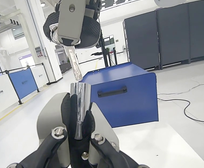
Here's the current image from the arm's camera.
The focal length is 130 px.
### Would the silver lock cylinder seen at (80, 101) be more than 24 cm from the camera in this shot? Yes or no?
no

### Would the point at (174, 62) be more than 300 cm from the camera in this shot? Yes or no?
yes

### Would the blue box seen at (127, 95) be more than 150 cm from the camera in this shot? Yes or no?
no

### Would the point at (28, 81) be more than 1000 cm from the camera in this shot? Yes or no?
no

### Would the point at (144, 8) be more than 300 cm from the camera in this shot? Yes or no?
yes

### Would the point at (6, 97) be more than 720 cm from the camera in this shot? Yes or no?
no

